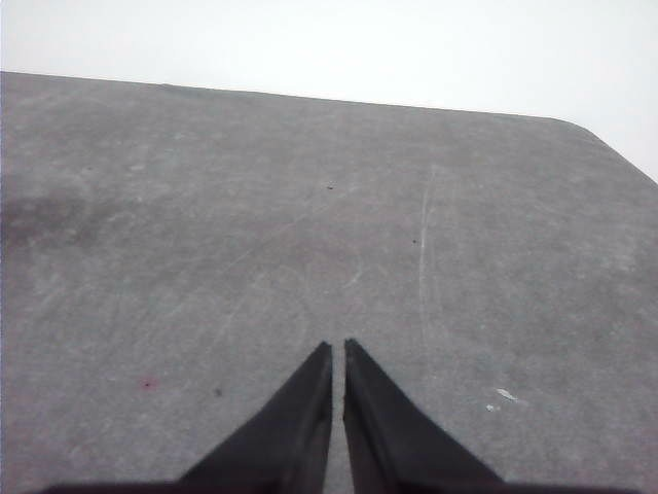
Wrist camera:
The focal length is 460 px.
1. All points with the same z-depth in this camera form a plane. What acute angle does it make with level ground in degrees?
56°
